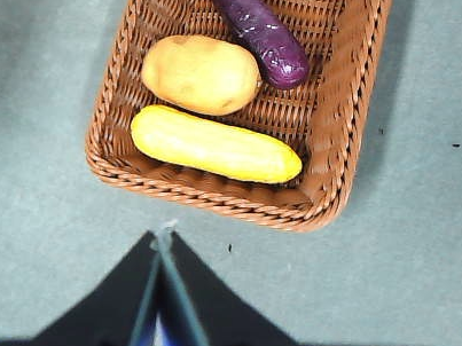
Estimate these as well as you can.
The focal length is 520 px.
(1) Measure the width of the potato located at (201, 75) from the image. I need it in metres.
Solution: 0.055 metres, roughly.
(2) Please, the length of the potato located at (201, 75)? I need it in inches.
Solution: My estimate is 3.6 inches.
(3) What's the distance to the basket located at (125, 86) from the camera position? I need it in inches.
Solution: About 15.8 inches.
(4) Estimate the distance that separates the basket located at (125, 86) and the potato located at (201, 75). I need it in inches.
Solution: That's roughly 2.5 inches.
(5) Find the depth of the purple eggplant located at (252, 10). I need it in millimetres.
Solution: It's roughly 396 millimetres from the lens.
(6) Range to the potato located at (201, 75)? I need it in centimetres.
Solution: Estimated at 37.5 centimetres.
